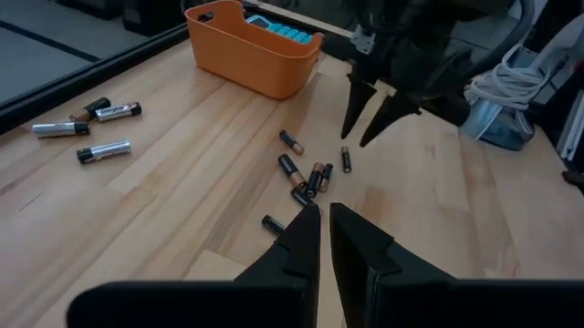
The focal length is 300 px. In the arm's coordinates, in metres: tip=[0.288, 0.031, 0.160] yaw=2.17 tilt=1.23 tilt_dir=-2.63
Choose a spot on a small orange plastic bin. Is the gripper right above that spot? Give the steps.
Small orange plastic bin: at (244, 53)
Where the gripper would land: below the picture
Error right in the picture ≈ -0.067 m
Error up in the picture ≈ 0.358 m
Picture right, in the arm's axes = (cos(yaw), sin(yaw)) = (cos(2.17), sin(2.17)) = (-0.564, 0.826)
Picture up, in the arm's axes = (-sin(yaw), cos(yaw)) = (-0.826, -0.564)
Move = error right · picture right + error up · picture up = -0.067 · (-0.564, 0.826) + 0.358 · (-0.826, -0.564) = (-0.258, -0.257) m
Target = tip + move = (0.288, 0.031) + (-0.258, -0.257) = (0.030, -0.226) m
Length of the move = √((-0.258)² + (-0.257)²) = 0.364 m
Lined up (within 0.02 m)? 0.364 ≥ 0.02, so no
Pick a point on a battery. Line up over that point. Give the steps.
Battery: at (92, 154)
Where the gripper would land: below the picture
Error right in the picture ≈ -0.188 m
Error up in the picture ≈ 0.166 m
Picture right, in the arm's axes = (cos(yaw), sin(yaw)) = (cos(2.17), sin(2.17)) = (-0.564, 0.826)
Picture up, in the arm's axes = (-sin(yaw), cos(yaw)) = (-0.826, -0.564)
Move = error right · picture right + error up · picture up = -0.188 · (-0.564, 0.826) + 0.166 · (-0.826, -0.564) = (-0.031, -0.249) m
Target = tip + move = (0.288, 0.031) + (-0.031, -0.249) = (0.257, -0.218) m
Length of the move = √((-0.031)² + (-0.249)²) = 0.251 m
Lined up before moving (within 0.02 m)? 0.251 ≥ 0.02, so no
